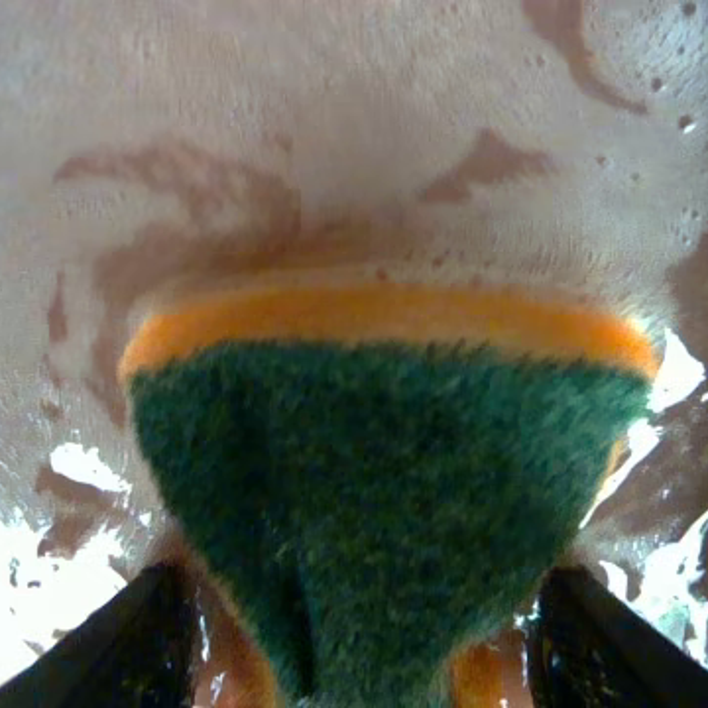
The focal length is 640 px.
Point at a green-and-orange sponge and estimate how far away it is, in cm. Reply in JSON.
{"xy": [384, 453], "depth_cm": 7.2}
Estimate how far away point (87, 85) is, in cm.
7.4
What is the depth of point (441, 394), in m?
0.070
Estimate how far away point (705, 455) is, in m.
0.083
